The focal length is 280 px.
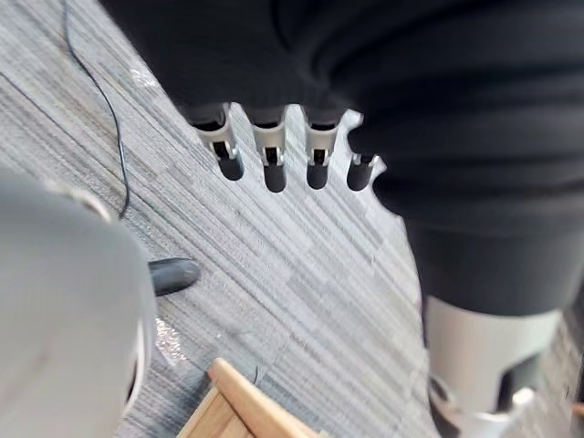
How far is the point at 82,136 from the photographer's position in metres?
0.50

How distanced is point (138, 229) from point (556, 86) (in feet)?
1.96

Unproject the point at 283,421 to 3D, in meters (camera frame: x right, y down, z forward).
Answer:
(-0.019, 0.233, 0.332)

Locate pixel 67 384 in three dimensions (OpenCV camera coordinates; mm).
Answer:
(-120, 81, 141)

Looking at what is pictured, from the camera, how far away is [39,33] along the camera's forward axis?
48.9 centimetres

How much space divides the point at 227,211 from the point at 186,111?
0.54 metres

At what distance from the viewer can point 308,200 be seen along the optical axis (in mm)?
730

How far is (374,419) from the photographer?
2.410 ft

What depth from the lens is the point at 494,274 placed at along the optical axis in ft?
0.17

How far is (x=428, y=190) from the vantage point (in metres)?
0.05

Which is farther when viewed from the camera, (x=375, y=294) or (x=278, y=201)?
(x=375, y=294)

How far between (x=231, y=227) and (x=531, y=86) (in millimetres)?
605

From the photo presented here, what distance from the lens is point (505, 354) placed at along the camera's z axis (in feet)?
0.19

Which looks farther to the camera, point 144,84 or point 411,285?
point 411,285

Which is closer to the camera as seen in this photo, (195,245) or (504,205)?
(504,205)

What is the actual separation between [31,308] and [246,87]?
0.15 metres

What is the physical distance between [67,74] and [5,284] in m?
0.57

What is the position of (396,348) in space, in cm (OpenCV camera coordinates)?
(28.8, 35.5, 81.4)

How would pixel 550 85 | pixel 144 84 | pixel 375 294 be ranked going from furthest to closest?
1. pixel 375 294
2. pixel 144 84
3. pixel 550 85

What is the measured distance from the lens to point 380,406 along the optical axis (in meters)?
0.75

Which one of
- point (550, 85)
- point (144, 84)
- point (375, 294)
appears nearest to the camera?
point (550, 85)

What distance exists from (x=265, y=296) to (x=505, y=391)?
595mm

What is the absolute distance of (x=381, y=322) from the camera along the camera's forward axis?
798 millimetres
